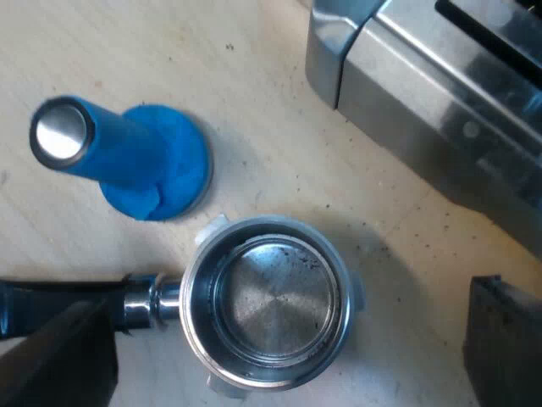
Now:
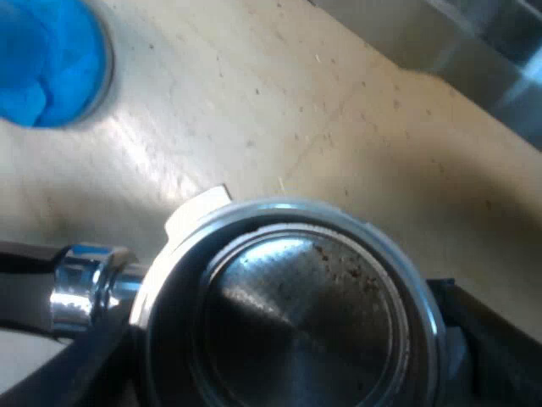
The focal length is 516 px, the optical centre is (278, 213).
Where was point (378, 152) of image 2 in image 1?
[428, 266]
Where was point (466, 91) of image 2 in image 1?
[505, 227]
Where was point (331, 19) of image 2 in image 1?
[394, 155]
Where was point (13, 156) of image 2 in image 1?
[120, 240]
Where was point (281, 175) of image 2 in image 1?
hidden
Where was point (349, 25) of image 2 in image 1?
[409, 161]
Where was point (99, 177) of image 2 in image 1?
[188, 264]
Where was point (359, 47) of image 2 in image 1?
[416, 178]
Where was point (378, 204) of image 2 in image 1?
[426, 311]
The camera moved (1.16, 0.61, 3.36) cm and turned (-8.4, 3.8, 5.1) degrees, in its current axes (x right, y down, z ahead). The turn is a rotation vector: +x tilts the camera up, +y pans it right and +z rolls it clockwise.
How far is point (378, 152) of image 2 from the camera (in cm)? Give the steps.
Match in image 1: (428, 266)
Lens distortion: small
Without the rotation = (428, 266) rotated by (8.4, -3.8, -5.1) degrees = (392, 178)
Parallax in y = 178 - 152 = 26 px
Pixels from centre = 178 - 213 = -35 px
Depth = (focal length * move down - pixels from centre * move ahead) / parallax = (516 * 0.61 - (-35) * 3.36) / 26 = (314.76 - (-117.6)) / 26 = 432.36 / 26 = 16.6 cm
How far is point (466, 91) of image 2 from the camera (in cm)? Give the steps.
Match in image 1: (505, 227)
Lens distortion: small
Without the rotation = (505, 227) rotated by (8.4, -3.8, -5.1) degrees = (464, 133)
Parallax in y = 133 - 91 = 42 px
Pixels from centre = 133 - 213 = -80 px
Depth = (focal length * move down - pixels from centre * move ahead) / parallax = (516 * 0.61 - (-80) * 3.36) / 42 = (314.76 - (-268.8)) / 42 = 583.56 / 42 = 13.9 cm
